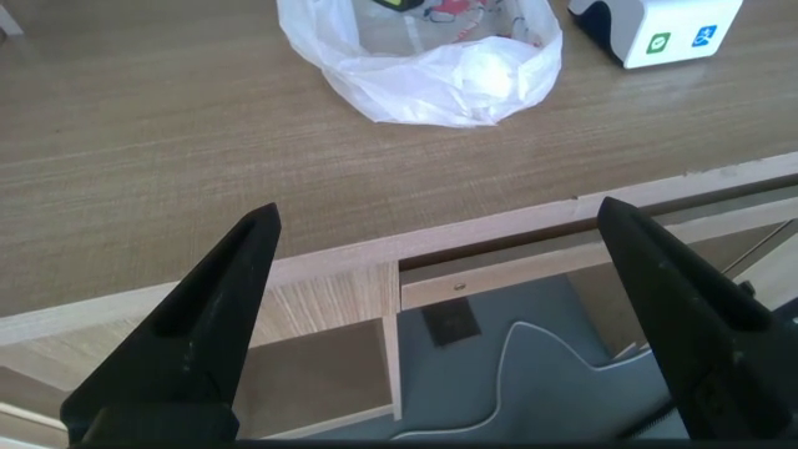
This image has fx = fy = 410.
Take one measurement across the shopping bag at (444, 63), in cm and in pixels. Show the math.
Real span ≈ 18.2 cm
Endpoints: (311, 63), (561, 63)
Span in pixels = 561 − 311 = 250 px
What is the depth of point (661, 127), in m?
0.32
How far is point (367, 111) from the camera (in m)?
0.31
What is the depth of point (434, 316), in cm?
100.4
